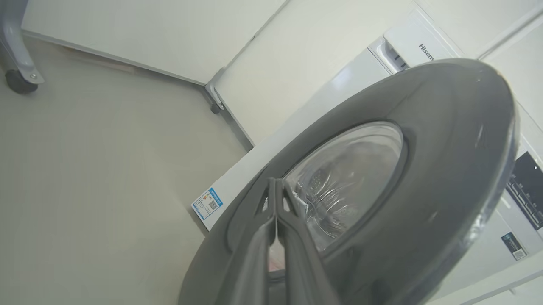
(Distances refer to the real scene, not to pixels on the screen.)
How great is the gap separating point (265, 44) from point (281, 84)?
0.234m

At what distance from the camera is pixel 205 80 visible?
4.006 feet

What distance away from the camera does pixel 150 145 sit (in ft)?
2.262

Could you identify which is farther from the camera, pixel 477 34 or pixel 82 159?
pixel 477 34

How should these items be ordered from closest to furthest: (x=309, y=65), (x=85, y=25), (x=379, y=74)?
(x=379, y=74) → (x=85, y=25) → (x=309, y=65)

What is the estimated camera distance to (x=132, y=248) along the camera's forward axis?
48.1cm

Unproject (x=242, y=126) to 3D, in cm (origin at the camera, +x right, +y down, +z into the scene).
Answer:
(-17.6, -20.5, 121.4)

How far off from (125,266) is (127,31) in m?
0.814

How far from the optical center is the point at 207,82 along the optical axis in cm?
124.3

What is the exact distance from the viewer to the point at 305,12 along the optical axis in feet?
3.238

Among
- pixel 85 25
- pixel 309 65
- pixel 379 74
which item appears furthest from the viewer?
pixel 309 65

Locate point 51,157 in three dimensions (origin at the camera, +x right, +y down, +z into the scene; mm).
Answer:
(-481, -9, 428)

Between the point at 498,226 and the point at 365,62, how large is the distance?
45.5cm

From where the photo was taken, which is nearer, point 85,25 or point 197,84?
point 85,25

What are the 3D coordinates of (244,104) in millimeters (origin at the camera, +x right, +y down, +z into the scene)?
(-161, -328, 1187)

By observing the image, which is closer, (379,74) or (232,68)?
(379,74)

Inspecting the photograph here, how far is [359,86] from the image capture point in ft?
1.509

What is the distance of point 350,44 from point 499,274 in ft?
3.096

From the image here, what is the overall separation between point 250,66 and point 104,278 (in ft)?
3.561

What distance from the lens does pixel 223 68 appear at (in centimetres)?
120.9

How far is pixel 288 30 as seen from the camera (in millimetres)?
1032

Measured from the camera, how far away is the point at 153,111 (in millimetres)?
796

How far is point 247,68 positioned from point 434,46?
909 millimetres
